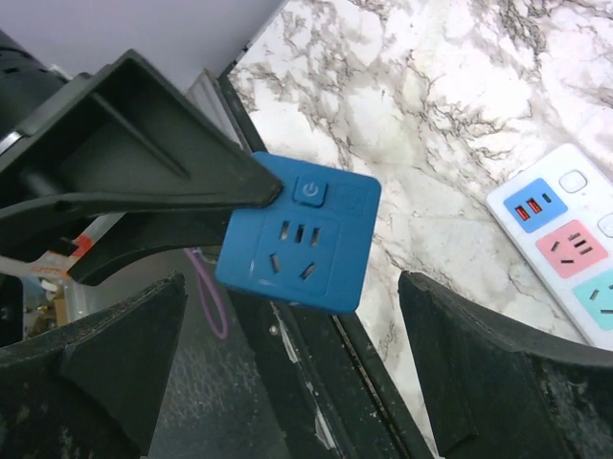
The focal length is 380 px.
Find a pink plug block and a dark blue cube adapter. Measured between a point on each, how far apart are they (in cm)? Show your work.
Pink plug block: pixel (571, 249), depth ≈ 27.8 cm
Dark blue cube adapter: pixel (297, 251), depth ≈ 14.9 cm
Gap across the image ≈ 20.1 cm
Depth gap = 27.8 - 14.9 = 12.9 cm
Straight-line distance = √(gap across the image² + depth gap²) = √(20.1² + 12.9²) = 23.9 cm
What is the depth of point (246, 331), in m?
0.496
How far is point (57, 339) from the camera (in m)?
0.083
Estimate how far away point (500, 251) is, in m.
0.334
